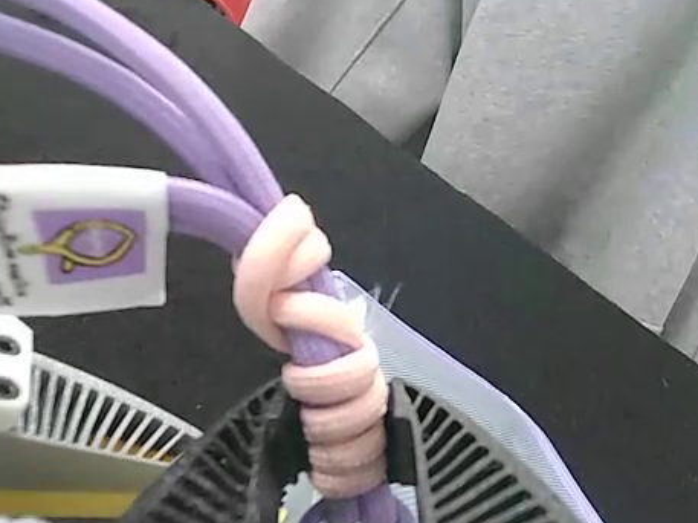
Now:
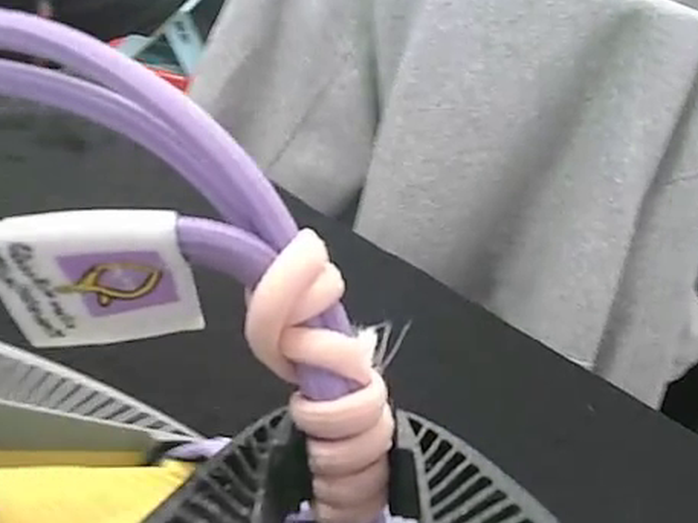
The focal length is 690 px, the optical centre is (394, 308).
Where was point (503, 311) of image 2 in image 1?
[571, 263]
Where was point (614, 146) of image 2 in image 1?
out of view
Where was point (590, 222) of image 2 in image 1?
[681, 176]
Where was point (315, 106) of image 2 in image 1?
[391, 22]
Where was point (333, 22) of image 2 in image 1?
out of view
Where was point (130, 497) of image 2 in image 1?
out of view
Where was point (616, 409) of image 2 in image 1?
out of view
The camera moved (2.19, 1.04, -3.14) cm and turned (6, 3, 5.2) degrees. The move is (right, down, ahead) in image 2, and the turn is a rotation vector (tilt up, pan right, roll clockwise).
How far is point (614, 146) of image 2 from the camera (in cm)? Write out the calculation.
Match in image 1: out of view, so can't triangulate
Depth by eye ≈ 62.2 cm
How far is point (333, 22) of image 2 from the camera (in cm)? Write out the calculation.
Match in image 1: out of view, so can't triangulate
Depth by eye ≈ 70.2 cm
